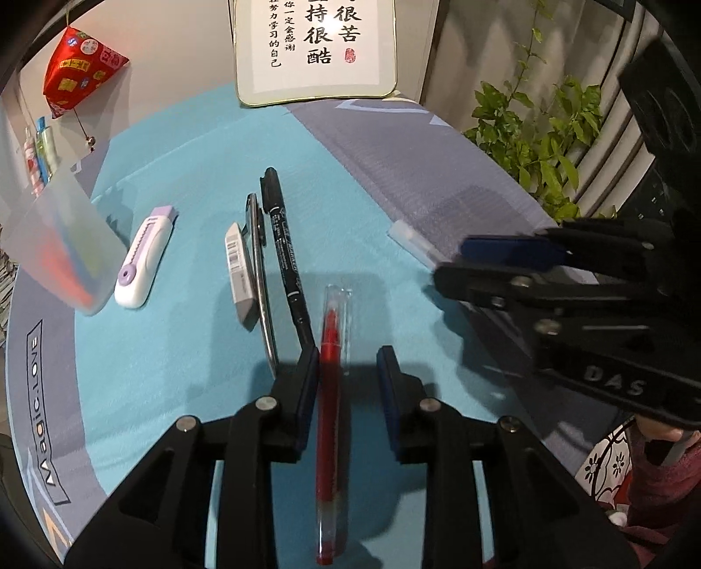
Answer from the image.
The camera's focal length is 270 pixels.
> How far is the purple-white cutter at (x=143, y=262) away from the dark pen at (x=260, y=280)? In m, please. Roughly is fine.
Straight line: 0.08 meters.
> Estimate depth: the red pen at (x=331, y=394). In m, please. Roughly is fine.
It's 0.11 meters away.
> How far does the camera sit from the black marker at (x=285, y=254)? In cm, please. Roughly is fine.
15 centimeters.
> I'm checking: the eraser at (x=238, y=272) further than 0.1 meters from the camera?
yes
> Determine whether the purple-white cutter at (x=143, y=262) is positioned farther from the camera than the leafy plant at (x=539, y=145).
no
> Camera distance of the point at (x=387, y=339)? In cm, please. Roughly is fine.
Depth: 13 centimeters.
